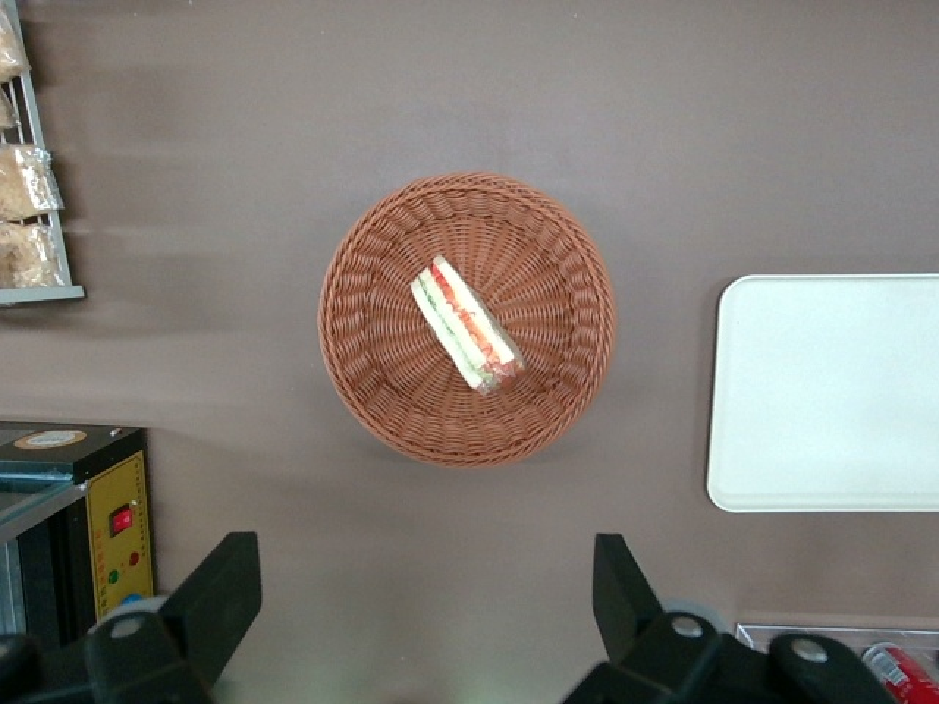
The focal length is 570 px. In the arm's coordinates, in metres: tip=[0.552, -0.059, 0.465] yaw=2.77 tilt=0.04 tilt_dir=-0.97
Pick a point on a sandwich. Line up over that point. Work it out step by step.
Sandwich: at (467, 324)
Going straight down, the gripper lands at: (470, 360)
Error right in the picture ≈ -0.004 m
Error up in the picture ≈ 0.032 m
Picture right, in the arm's axes = (cos(yaw), sin(yaw)) = (cos(2.77), sin(2.77)) = (-0.932, 0.363)
Picture up, in the arm's axes = (-sin(yaw), cos(yaw)) = (-0.363, -0.932)
Move = error right × picture right + error up × picture up = -0.004 × (-0.932, 0.363) + 0.032 × (-0.363, -0.932) = (-0.008, -0.031) m
Goal = tip + move = (0.552, -0.059) + (-0.008, -0.031) = (0.544, -0.090) m
Distance to move = √((-0.008)² + (-0.031)²) = 0.032 m
Already lined up (within 0.02 m)? 0.032 ≥ 0.02, so no
